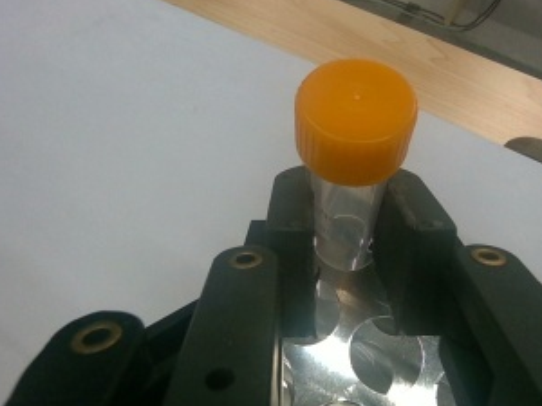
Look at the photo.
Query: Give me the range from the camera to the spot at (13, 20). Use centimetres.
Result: Around 28.0 cm.
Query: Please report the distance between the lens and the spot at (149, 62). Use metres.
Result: Around 0.259 m.
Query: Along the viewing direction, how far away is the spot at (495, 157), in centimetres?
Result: Around 21.7 cm.
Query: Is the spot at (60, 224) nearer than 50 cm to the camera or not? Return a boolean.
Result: True
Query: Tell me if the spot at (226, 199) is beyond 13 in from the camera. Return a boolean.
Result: False
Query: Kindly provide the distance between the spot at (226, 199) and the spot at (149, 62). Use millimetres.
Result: Around 116 mm.
